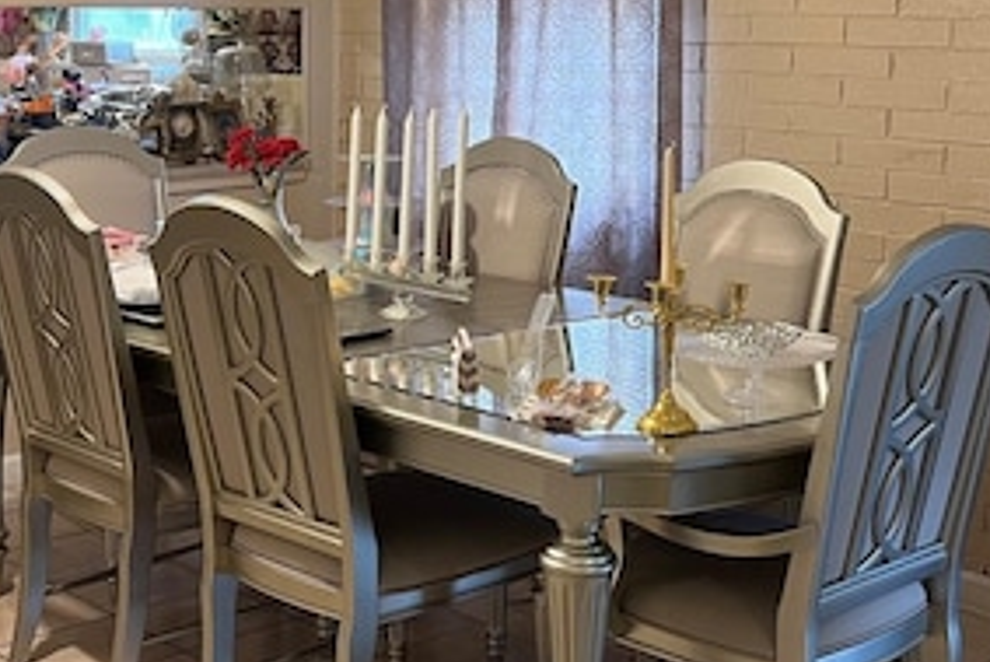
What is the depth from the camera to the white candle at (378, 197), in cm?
374.0
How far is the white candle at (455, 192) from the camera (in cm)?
357.3
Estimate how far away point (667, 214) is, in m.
2.637
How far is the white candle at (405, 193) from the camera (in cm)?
360.6
